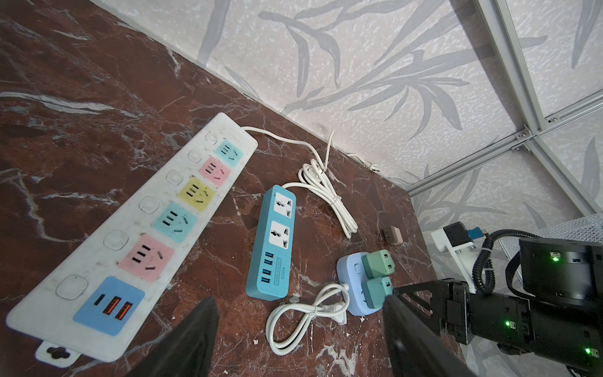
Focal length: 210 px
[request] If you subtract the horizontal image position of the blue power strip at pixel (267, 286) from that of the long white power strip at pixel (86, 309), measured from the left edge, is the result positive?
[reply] No.
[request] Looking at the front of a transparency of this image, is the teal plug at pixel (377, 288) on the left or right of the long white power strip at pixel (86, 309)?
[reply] Right.
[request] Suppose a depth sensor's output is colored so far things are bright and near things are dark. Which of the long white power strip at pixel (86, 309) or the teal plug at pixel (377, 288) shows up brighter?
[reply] The teal plug.
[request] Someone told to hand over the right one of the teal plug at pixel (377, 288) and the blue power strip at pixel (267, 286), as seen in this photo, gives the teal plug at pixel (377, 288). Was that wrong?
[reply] No.
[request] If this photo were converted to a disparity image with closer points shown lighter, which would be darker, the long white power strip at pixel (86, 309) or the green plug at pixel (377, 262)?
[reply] The green plug.
